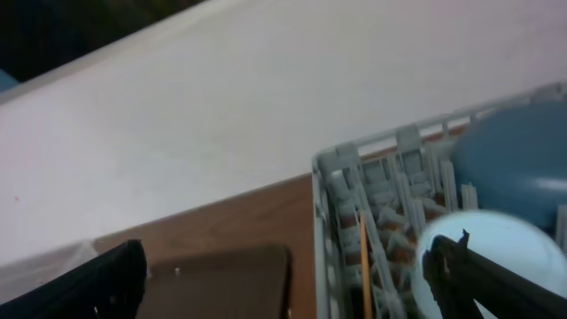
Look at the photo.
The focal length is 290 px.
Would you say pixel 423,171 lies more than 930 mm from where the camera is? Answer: No
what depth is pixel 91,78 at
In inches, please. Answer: 21.6 in
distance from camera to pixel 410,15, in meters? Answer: 0.485 m
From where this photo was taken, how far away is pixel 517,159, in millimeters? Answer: 295 mm
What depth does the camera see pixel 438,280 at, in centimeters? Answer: 8.4 cm
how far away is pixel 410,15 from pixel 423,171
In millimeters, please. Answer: 265 mm
